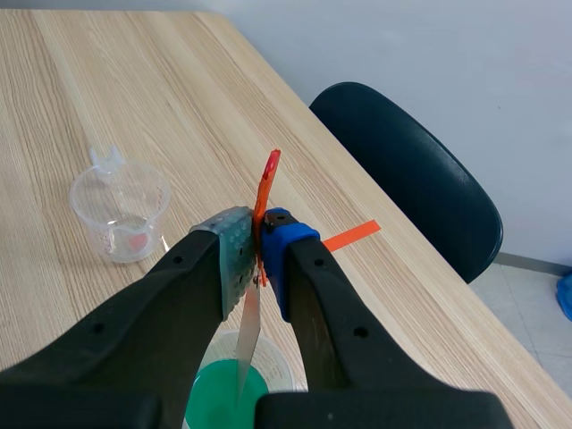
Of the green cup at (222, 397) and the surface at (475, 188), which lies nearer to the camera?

That's the green cup at (222, 397).

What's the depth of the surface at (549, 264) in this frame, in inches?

Maybe 62.8 in.

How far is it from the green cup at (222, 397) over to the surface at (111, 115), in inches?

Roughly 17.1 in in a straight line.

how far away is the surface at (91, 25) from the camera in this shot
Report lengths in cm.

65.8 cm, roughly.

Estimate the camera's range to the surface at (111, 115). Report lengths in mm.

That's 529 mm.

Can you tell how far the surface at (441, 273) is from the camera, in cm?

That's 51.7 cm.

